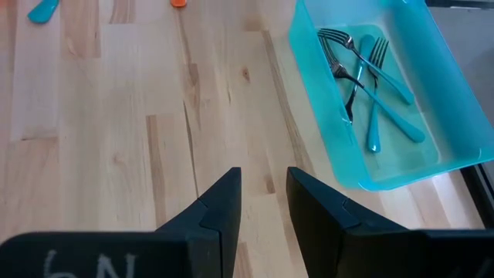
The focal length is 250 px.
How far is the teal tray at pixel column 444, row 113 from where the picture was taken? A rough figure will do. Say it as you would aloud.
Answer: thirty-four centimetres
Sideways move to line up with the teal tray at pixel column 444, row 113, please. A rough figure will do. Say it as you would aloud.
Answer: right by twenty-six centimetres
